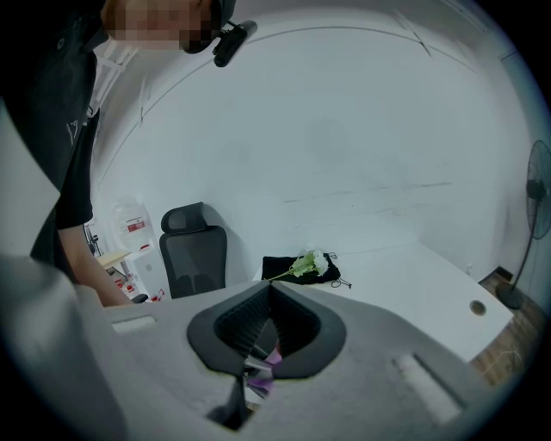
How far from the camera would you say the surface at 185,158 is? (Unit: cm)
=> Estimated at 72.1 centimeters.
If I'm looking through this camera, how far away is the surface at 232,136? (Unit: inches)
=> About 24.2 inches.
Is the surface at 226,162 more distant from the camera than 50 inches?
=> No.
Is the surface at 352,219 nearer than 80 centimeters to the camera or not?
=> Yes.
